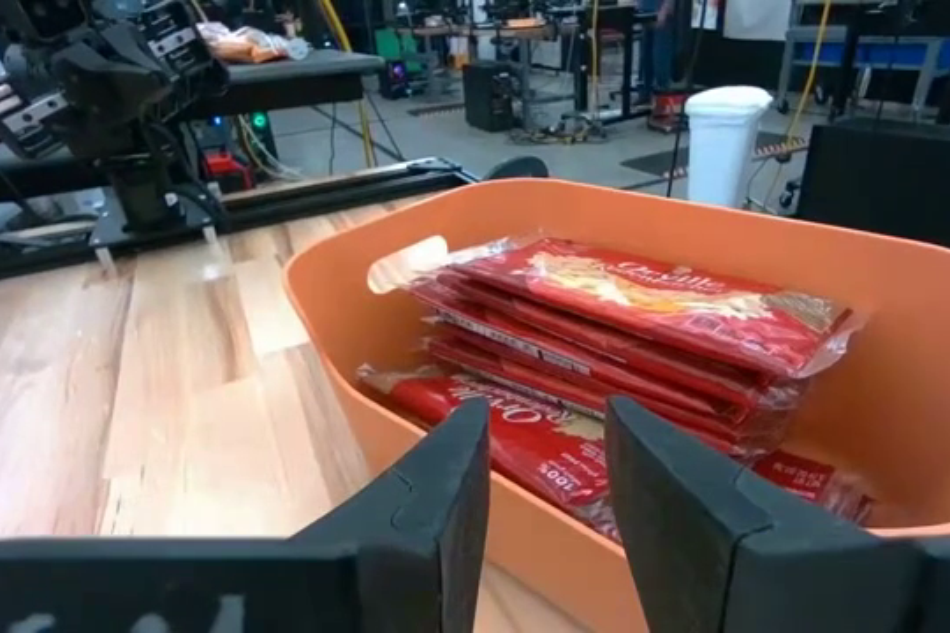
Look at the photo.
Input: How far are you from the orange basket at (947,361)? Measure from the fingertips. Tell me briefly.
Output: Approximately 201 millimeters.
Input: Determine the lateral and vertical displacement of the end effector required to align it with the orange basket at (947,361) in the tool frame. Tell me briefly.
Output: It's 165 millimeters to the right and 38 millimeters down.
